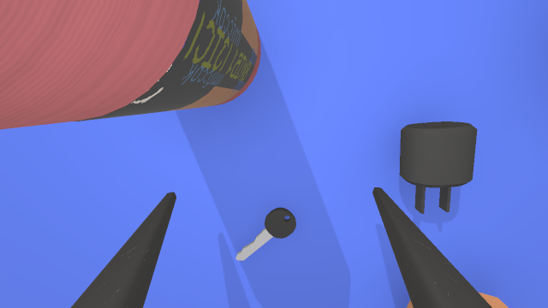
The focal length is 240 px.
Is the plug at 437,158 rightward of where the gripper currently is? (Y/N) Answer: Y
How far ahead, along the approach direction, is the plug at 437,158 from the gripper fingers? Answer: 0.2in in the pointing direction.
